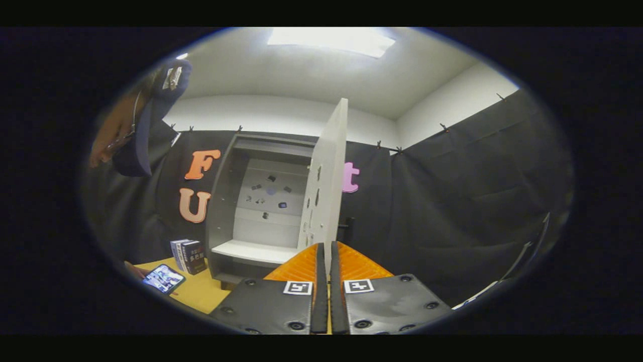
Input: how far away is the spot at pixel (382, 302) from the camera in this shot
Output: Approx. 0.05m.
Input: What's the z-distance of the spot at pixel (363, 286) from the camera?
Output: Approx. 0.06m.
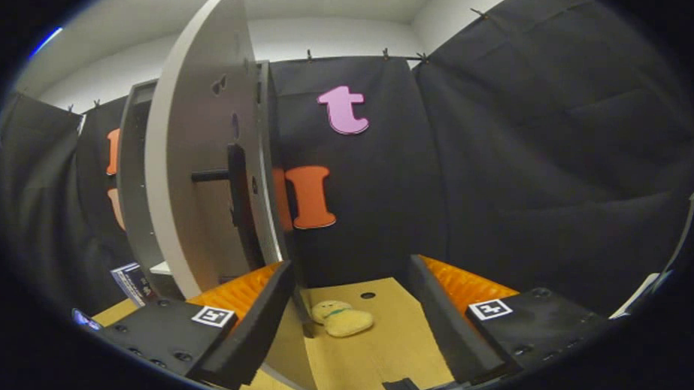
Input: how far away is the spot at pixel (475, 121) from the camera in this shot
Output: Approx. 0.95m.
Input: What's the z-distance of the small yellow toy @ (342, 318) from the camera?
Output: Approx. 0.64m.
